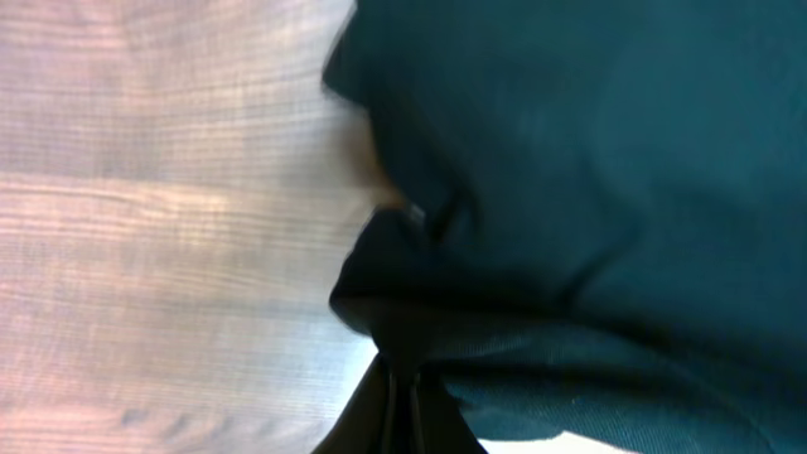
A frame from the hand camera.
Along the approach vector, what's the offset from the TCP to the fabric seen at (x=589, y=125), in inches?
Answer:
That'd be 5.6 inches.
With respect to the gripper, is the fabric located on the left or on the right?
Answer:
Right!
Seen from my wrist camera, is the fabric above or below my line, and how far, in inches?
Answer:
Shift 1.1 inches up to line up.
